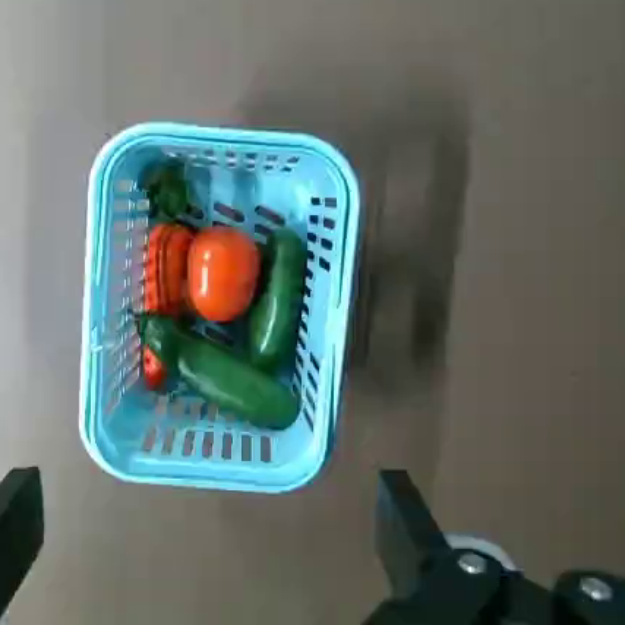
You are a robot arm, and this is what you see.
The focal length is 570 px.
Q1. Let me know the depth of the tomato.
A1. About 50.2 cm.

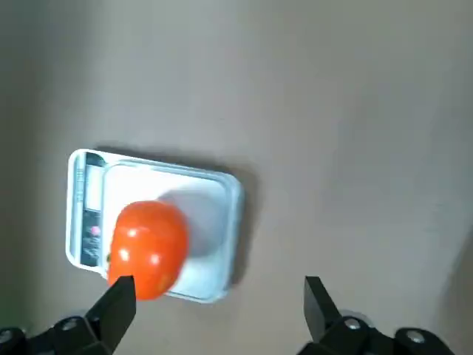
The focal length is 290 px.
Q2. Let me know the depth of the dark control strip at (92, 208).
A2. About 32.7 cm.

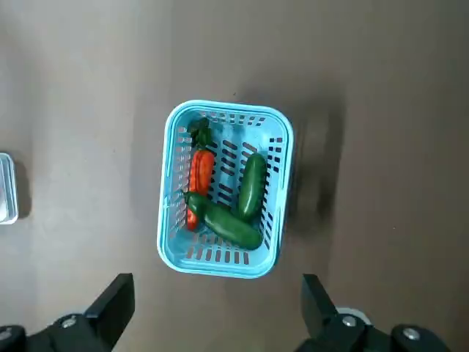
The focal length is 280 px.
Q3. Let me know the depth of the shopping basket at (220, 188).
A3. About 59.8 cm.

